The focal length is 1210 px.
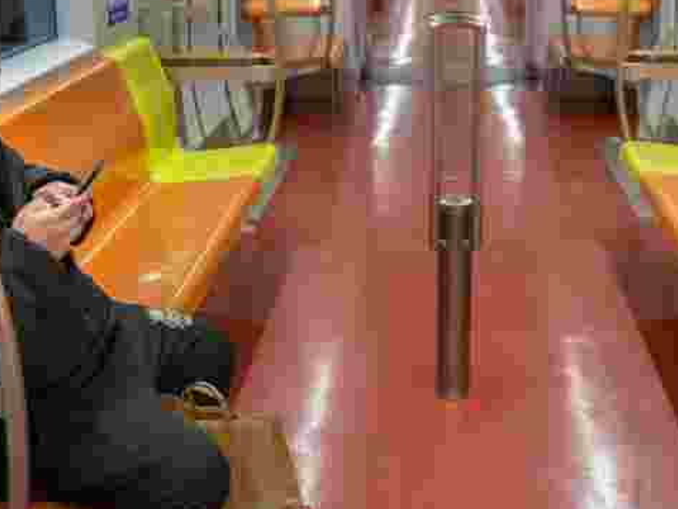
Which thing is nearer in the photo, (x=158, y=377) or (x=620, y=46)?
(x=158, y=377)

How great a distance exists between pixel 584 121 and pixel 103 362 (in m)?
5.98

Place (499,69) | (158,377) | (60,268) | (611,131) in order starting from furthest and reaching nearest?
1. (499,69)
2. (611,131)
3. (158,377)
4. (60,268)

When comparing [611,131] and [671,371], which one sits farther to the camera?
[611,131]

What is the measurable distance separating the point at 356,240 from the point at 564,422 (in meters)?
2.02

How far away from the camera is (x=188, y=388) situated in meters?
2.80

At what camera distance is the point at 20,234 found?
2.21 metres

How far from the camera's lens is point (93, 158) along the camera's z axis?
164 inches

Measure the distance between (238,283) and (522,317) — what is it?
1197mm

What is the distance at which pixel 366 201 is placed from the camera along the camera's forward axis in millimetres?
6165

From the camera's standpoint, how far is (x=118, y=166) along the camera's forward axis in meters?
4.41

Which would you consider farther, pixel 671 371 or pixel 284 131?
pixel 284 131

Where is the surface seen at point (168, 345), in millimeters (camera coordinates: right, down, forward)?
(-426, 229, 3102)

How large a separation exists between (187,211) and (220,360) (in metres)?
1.21

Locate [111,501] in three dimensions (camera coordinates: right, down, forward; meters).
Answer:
(-0.43, 0.47, 2.37)

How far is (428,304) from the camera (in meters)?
4.70

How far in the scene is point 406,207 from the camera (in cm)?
604

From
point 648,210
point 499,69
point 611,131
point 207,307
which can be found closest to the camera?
point 207,307

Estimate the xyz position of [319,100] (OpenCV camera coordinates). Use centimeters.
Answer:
(-14, -112, 881)

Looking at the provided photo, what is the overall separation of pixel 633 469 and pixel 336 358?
122cm

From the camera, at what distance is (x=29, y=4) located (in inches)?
187

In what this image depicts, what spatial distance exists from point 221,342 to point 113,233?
1001 mm

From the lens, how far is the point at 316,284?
4.95m
